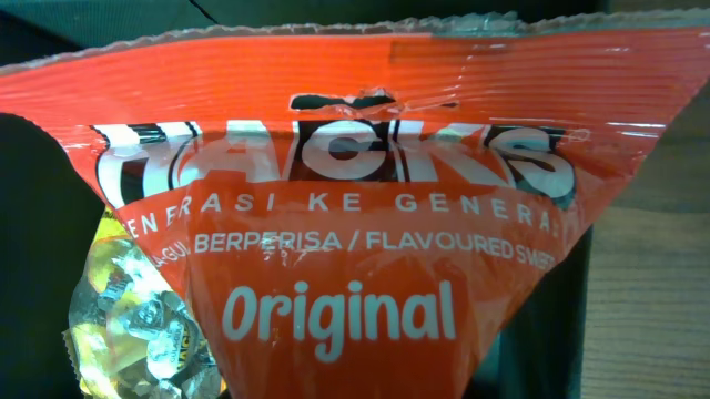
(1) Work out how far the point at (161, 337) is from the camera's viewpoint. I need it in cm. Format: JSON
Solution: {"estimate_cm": 14.8}
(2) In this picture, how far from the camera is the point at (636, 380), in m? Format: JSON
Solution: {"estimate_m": 0.156}
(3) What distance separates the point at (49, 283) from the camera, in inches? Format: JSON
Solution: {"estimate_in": 5.7}
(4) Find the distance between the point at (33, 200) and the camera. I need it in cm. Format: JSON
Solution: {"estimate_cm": 13.7}
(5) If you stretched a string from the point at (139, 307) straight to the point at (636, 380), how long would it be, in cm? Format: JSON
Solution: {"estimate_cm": 21.5}
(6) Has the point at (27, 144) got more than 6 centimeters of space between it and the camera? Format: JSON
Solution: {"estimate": true}
